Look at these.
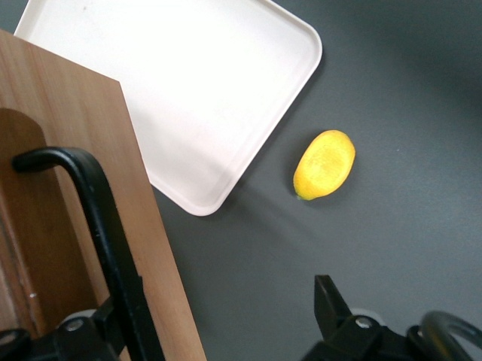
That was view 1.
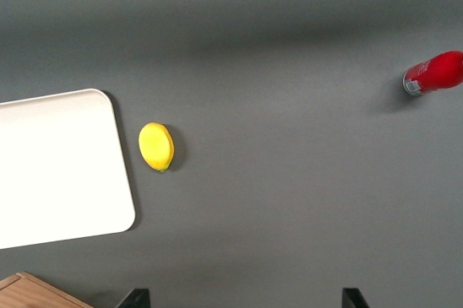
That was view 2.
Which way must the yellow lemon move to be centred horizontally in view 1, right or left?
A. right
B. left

B. left

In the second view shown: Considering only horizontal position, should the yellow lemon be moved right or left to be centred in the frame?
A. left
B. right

B. right

